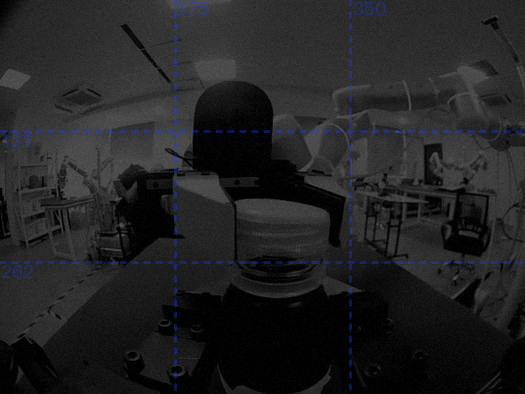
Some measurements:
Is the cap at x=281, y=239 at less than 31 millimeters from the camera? No.
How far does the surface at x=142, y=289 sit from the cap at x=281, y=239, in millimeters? 409
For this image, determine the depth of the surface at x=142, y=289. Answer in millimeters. 342
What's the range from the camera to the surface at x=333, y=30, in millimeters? 1620
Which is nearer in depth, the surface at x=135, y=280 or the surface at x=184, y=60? surface at x=135, y=280
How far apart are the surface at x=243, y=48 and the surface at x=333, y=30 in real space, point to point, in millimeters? 1129
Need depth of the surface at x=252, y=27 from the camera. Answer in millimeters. 1654
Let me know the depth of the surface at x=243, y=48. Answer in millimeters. 2099
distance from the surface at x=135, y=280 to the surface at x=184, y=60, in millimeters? 2923
